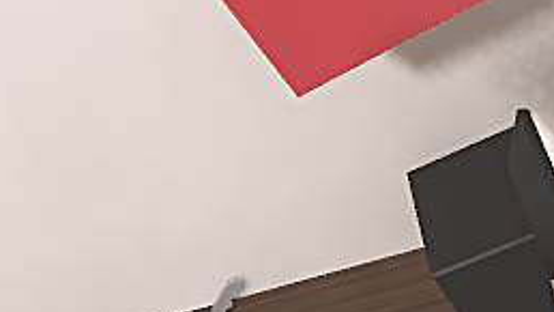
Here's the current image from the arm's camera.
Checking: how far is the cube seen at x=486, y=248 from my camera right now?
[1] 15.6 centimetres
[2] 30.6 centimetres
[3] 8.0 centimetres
[2] 30.6 centimetres
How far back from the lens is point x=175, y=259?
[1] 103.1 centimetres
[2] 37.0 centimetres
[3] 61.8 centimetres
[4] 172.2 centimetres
[2] 37.0 centimetres
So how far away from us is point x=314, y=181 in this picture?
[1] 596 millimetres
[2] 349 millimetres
[2] 349 millimetres
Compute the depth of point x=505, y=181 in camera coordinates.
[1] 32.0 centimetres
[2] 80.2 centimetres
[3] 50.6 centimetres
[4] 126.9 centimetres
[1] 32.0 centimetres
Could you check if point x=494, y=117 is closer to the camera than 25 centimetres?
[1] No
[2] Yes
[1] No
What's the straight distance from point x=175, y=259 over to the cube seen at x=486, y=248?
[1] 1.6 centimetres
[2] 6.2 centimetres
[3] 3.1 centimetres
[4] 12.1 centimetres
[4] 12.1 centimetres
